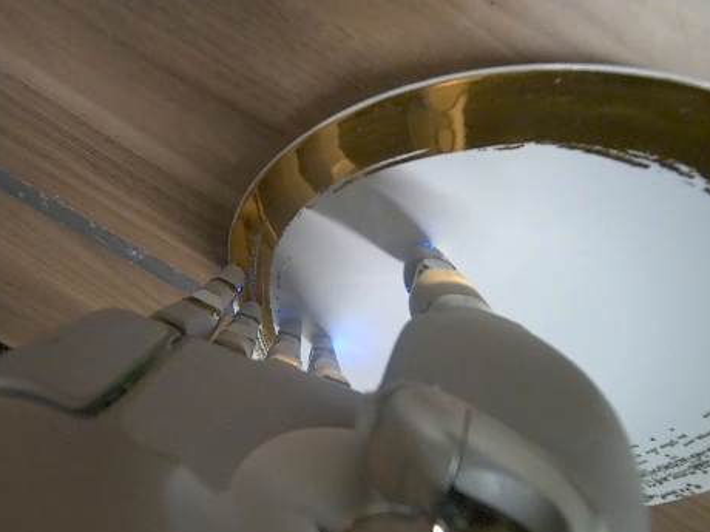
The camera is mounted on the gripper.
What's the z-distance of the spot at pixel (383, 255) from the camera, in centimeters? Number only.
13.3
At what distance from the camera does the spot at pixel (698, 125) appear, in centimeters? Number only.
10.5
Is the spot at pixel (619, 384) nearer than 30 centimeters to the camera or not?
Yes
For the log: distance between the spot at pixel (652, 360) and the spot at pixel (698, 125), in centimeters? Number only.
8.8
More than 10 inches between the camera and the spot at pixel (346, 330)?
No
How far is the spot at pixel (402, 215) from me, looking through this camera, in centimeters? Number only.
12.4
